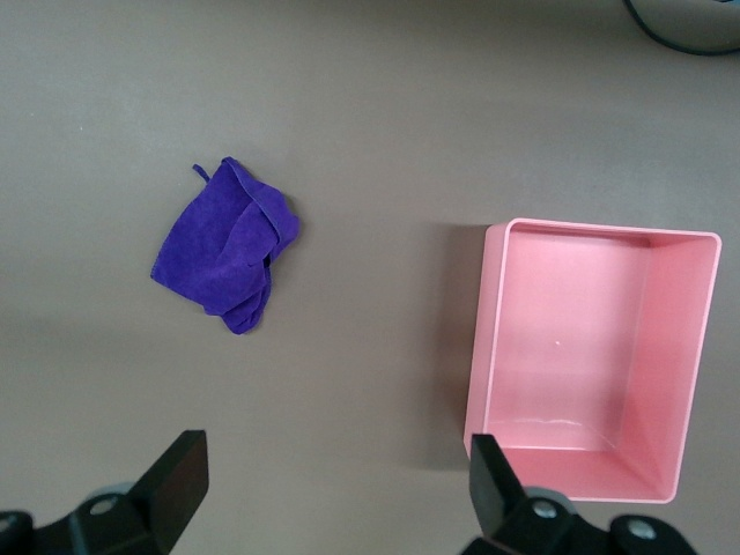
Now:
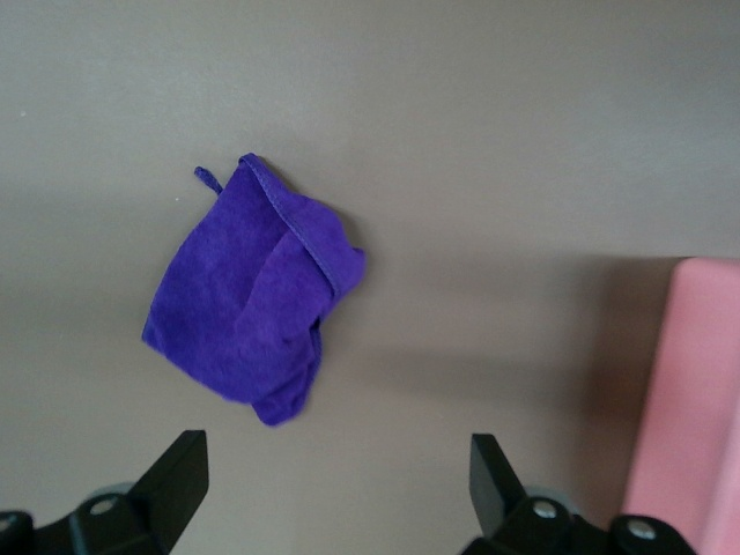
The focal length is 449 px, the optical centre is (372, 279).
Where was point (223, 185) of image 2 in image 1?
[211, 176]
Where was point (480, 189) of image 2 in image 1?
[369, 182]
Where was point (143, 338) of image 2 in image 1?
[152, 275]
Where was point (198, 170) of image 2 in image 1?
[194, 166]
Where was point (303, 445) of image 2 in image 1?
[257, 351]
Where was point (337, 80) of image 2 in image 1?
[283, 115]
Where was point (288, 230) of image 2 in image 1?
[252, 201]
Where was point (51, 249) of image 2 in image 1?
[91, 215]
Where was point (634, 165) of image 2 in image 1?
[457, 170]
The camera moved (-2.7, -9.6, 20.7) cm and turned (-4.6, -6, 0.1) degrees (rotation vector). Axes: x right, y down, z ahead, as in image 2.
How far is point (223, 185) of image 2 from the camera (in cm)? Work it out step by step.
Same point in image 1: (211, 176)
Lens distortion: small
Without the rotation = (211, 176) rotated by (4.6, 6, -0.1) degrees = (259, 141)
Disparity in y = 141 − 185 = -44 px
Pixels from centre = 141 − 279 = -138 px
Depth = (focal length × move down − pixels from centre × move ahead) / disparity = (449 × (-9.6) − (-138) × 20.7) / (-44) = (-4310.4 − (-2856.6)) / (-44) = -1453.8 / (-44) = 33.0 cm
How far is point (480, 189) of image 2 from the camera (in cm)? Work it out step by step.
Same point in image 1: (369, 182)
Lens distortion: small
Without the rotation = (369, 182) rotated by (4.6, 6, -0.1) degrees = (416, 143)
Disparity in x = 416 − 480 = -64 px
Pixels from centre = 416 − 372 = 44 px
Depth = (focal length × move right − pixels from centre × move ahead) / disparity = (449 × (-2.7) − 44 × 20.7) / (-64) = (-1212.3 − 910.8) / (-64) = -2123.1 / (-64) = 33.2 cm
